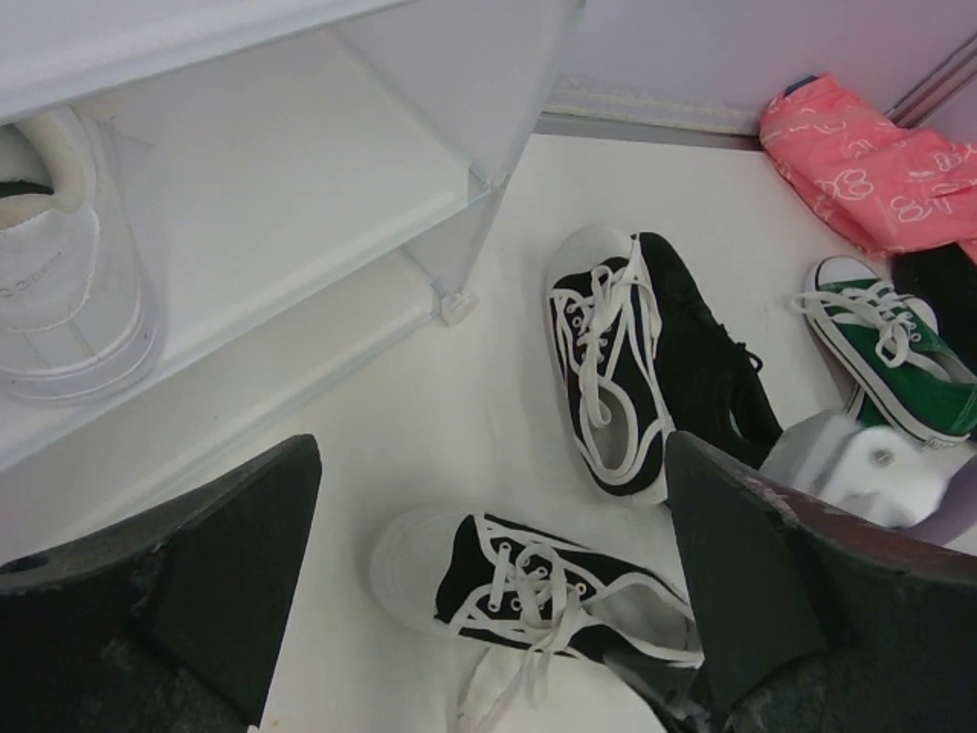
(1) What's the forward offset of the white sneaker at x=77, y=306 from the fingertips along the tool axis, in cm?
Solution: Roughly 7.9 cm.
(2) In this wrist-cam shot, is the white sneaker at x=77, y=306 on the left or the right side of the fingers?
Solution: Left.
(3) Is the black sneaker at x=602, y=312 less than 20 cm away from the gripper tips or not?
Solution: Nope.
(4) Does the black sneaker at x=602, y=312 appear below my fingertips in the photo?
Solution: Nope.
